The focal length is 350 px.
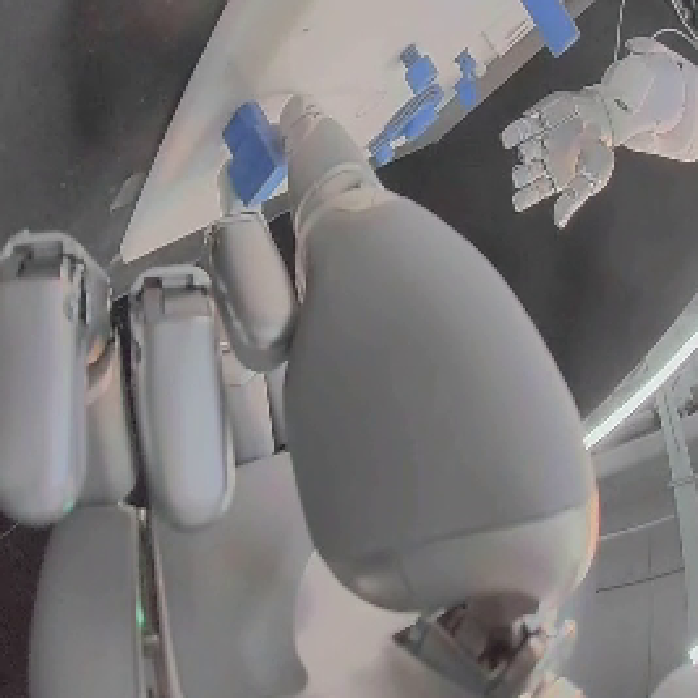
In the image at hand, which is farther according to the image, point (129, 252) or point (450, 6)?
point (129, 252)

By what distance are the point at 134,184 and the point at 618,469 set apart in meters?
3.279

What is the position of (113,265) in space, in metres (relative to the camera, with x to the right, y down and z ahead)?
(-0.129, -0.031, 0.166)

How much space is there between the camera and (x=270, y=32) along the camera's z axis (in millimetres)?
69

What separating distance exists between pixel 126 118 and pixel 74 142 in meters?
0.017

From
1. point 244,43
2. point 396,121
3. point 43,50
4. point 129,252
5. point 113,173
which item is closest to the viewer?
point 43,50

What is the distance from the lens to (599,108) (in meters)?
0.301

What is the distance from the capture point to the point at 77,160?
0.257ft

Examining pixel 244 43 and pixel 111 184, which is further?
pixel 111 184

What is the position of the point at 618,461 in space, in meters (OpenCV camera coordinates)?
(2.119, 0.839, 2.383)

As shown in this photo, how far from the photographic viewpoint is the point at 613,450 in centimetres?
244.6

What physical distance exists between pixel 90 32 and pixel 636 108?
1.443ft

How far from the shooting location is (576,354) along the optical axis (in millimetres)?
1230

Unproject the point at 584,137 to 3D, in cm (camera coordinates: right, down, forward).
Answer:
(27.0, -17.3, 31.4)

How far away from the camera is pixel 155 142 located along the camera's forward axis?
100 mm

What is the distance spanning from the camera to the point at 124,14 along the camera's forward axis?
0.050 metres

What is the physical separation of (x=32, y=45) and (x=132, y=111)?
0.040m

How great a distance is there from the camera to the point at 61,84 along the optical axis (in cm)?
5.3

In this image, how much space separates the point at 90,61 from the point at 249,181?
0.065 meters

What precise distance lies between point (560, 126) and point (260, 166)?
0.372 meters

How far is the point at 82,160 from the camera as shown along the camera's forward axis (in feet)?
0.262

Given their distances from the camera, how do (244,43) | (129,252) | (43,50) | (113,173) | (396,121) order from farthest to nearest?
(396,121)
(129,252)
(113,173)
(244,43)
(43,50)

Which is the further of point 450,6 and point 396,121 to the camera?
point 396,121
